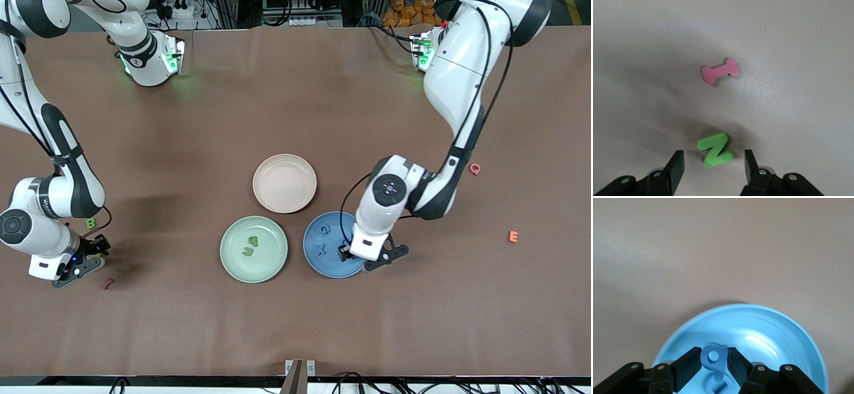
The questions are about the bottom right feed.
Find the depth of the plate at (776, 333). About 19 cm
What's the depth to pixel (826, 204)? About 21 cm
How far does the camera sit from pixel (598, 287)? About 17 cm
Pixel (813, 285): less than 30 cm from camera? Yep
Tell me the distance from the viewpoint to pixel (615, 245). About 18 cm
Tell me the distance between the camera and pixel (770, 377). About 10 cm
How far does the plate at (776, 333) sit from pixel (804, 237)? About 13 cm
